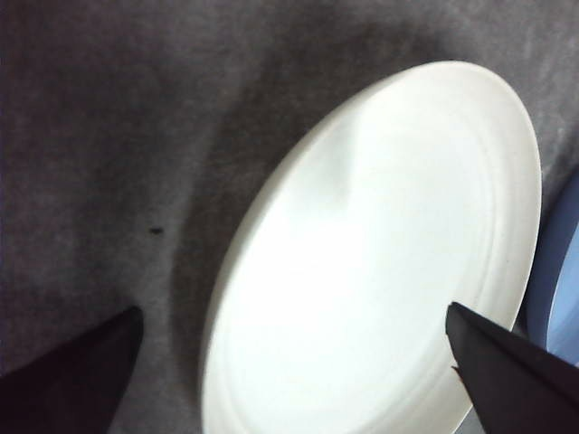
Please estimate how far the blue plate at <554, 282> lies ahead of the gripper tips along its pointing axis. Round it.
~14 cm
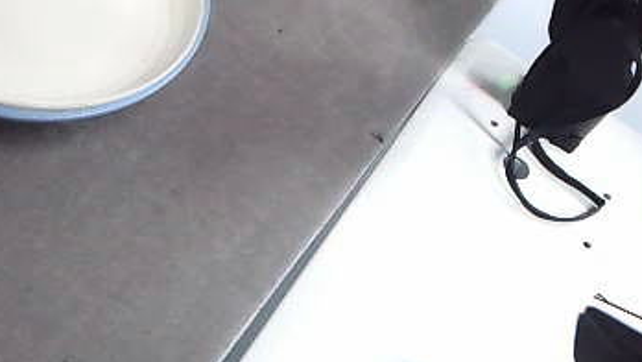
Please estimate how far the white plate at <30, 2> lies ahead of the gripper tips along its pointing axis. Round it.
~41 cm
